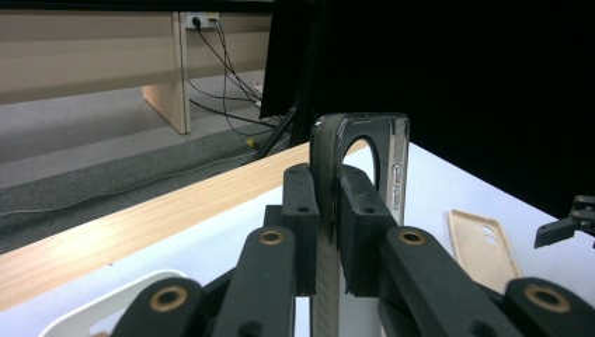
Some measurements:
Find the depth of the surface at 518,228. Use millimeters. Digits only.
489
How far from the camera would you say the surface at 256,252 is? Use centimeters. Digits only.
6.6
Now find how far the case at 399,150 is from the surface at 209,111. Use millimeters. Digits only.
2067
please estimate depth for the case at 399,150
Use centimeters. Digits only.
13.0
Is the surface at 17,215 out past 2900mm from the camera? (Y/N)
N.
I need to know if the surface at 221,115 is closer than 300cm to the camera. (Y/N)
Y.
